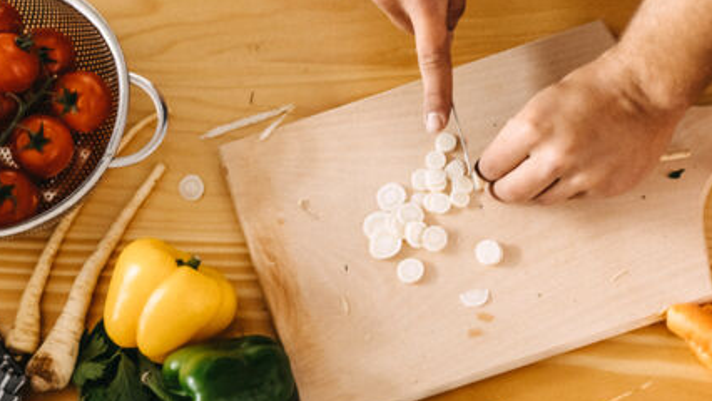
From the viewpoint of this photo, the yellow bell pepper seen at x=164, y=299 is 849 mm away.
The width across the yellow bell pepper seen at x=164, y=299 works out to 80 mm.
